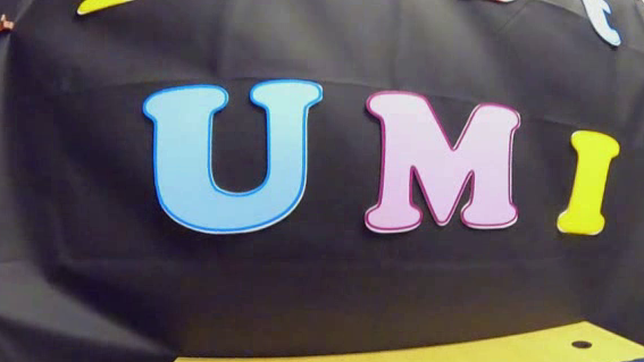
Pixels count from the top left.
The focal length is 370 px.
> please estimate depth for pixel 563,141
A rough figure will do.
73 centimeters
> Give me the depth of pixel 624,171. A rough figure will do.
73 centimeters
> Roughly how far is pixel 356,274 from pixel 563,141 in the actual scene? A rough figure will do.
60 centimeters
